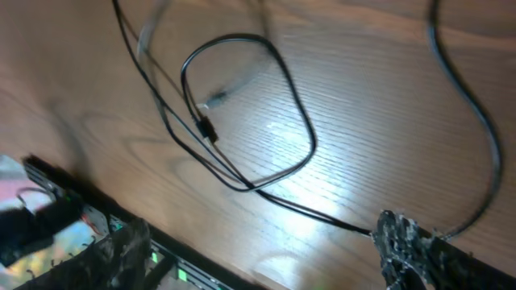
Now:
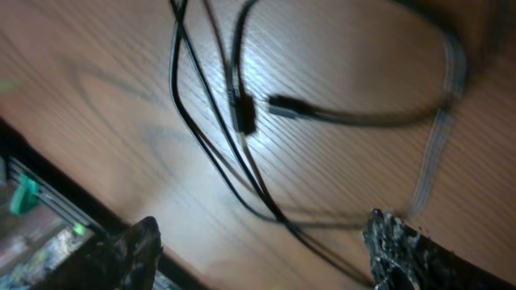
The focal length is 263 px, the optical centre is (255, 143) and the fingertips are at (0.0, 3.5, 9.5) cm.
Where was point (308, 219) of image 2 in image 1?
[266, 181]
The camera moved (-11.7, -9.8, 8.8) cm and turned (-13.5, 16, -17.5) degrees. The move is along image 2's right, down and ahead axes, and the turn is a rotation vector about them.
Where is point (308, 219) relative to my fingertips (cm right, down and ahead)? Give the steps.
Same point in image 1: (266, 181)
Lens distortion: small
With the camera's turn undone = (266, 181) rotated by (13.5, -16, 17.5) degrees = (190, 110)
Shift in x = 190 − 308 = -118 px
Pixels from centre = 190 − 255 = -65 px
Depth = (focal length × move right − pixels from centre × move ahead) ÷ shift = (263 × (-11.7) − (-65) × 8.8) ÷ (-118) = (-3077.1 − (-572)) ÷ (-118) = -2505.1 ÷ (-118) = 21.2 cm
Right of the camera = (x − centre x) × depth ÷ focal length = (308 − 255) × 21.2 ÷ 263 = 4.3 cm
Down from the camera = (y − centre y) × depth ÷ focal length = (219 − 143) × 21.2 ÷ 263 = 6.1 cm
Offset = (right, down, depth) − fingertips = (4.3, 6.1, 21.2) − (0.0, 3.5, 9.5) = (4.3, 2.6, 11.7) cm
Between the fingers? no
